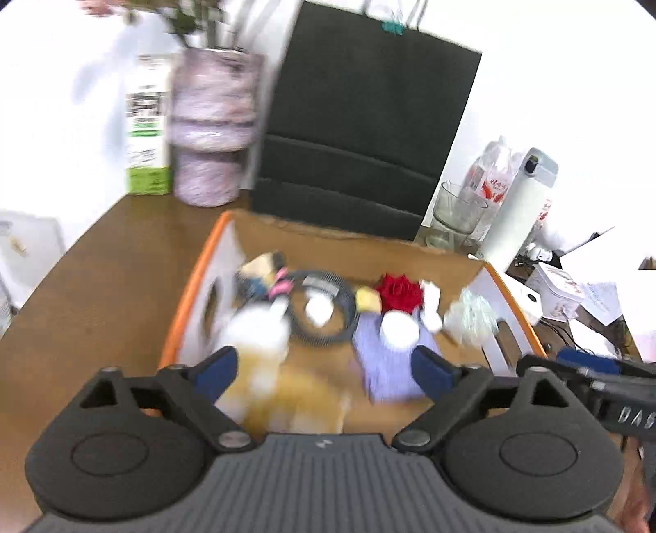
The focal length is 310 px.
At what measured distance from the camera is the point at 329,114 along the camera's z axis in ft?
1.19

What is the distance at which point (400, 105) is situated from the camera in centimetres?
34.9

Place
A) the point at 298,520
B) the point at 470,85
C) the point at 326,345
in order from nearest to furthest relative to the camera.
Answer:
the point at 298,520 < the point at 326,345 < the point at 470,85

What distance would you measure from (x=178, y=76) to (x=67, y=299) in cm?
31.9

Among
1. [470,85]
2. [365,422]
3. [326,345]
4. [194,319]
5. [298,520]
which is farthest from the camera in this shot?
[470,85]

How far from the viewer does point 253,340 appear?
214 millimetres

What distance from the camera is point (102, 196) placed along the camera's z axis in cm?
53.3

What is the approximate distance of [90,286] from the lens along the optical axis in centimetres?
26.7

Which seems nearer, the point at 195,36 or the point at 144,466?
the point at 144,466

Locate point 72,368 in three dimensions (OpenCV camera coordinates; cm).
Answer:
(-22.6, 8.4, 19.3)

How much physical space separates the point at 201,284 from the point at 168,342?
0.07m

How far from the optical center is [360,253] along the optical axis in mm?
345

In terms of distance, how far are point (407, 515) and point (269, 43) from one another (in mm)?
531

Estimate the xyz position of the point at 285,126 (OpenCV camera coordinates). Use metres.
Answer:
(-0.054, -0.197, 0.371)

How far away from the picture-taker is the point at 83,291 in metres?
0.26

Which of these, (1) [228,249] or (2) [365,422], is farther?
(1) [228,249]

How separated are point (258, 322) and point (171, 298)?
123 mm

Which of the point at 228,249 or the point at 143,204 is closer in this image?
the point at 228,249

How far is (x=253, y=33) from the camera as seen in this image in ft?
1.18

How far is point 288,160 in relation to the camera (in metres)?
0.40

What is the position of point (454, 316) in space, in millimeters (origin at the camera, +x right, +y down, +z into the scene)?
(143, 46, 318)

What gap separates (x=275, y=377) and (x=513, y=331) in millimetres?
261

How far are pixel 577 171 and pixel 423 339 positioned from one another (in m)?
0.55
